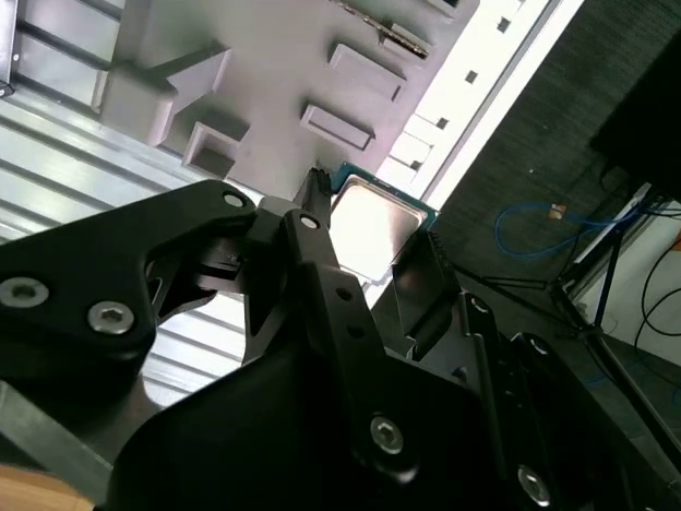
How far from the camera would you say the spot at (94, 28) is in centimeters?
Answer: It's about 30.9 cm away.
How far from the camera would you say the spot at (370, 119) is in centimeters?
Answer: I'd say 33.3 cm.
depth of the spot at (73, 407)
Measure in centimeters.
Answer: That's 6.1 cm.
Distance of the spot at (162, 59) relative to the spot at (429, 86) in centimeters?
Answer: It's about 20.0 cm.
